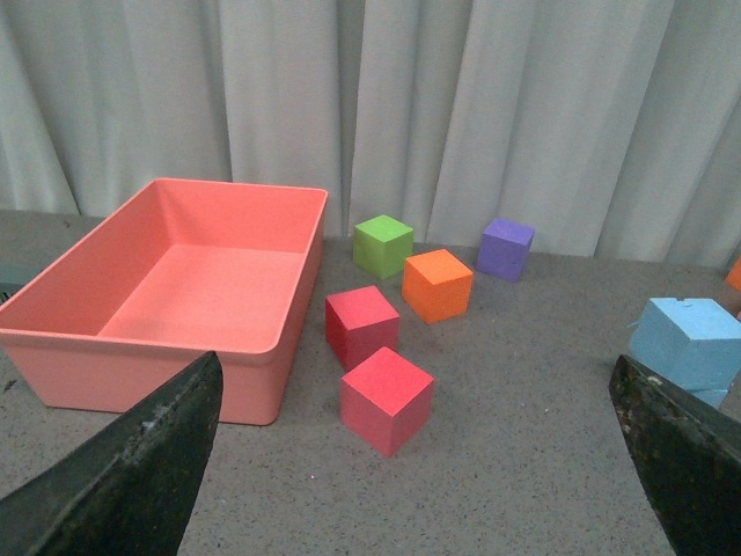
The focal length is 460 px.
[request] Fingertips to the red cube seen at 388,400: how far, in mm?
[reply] approx. 292 mm
